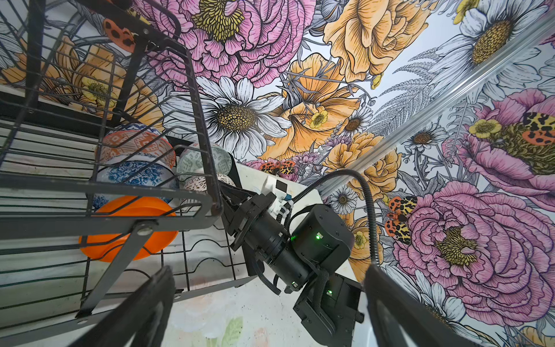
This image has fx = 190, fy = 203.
Q1. distance from fingertips to the blue-white floral bowl at [157, 174]?
A1. approx. 27.6 cm

Q2. Which vertical adjustment, up or down in the camera picture, aims the jaws straight at the dish rack at [60, 289]?
A2. down

Q3. What's the depth to the dish rack at [60, 289]?
A3. approx. 23.0 cm

Q4. Measure how far the plain orange bowl at [159, 242] is from the gripper's fingertips.
A4. approx. 28.5 cm

Q5. Determine if the dish rack at [60, 289] is positioned left of the end effector. (Y/N)
A5. Y

